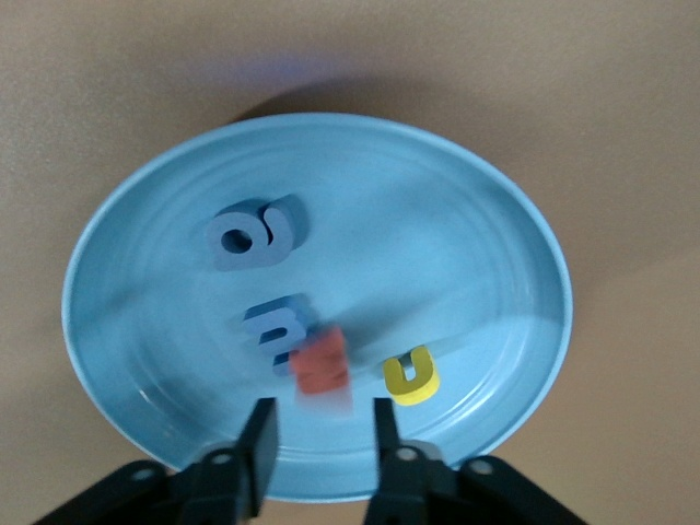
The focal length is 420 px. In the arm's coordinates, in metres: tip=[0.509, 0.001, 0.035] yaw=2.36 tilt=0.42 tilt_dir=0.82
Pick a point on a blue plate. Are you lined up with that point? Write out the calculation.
Blue plate: at (423, 251)
Going straight down, the gripper lands at: (325, 370)
Error right in the image ≈ 0.041 m
Error up in the image ≈ 0.052 m
Image right, in the arm's axes = (cos(yaw), sin(yaw)) = (cos(2.36), sin(2.36)) = (-0.710, 0.704)
Image up, in the arm's axes = (-sin(yaw), cos(yaw)) = (-0.704, -0.710)
Move = error right × image right + error up × image up = 0.041 × (-0.710, 0.704) + 0.052 × (-0.704, -0.710) = (-0.066, -0.008) m
New position = tip + move = (0.509, 0.001) + (-0.066, -0.008) = (0.443, -0.007) m
Length of the move = √((-0.066)² + (-0.008)²) = 0.066 m
Lined up (within 0.02 m)? 0.066 ≥ 0.02, so no
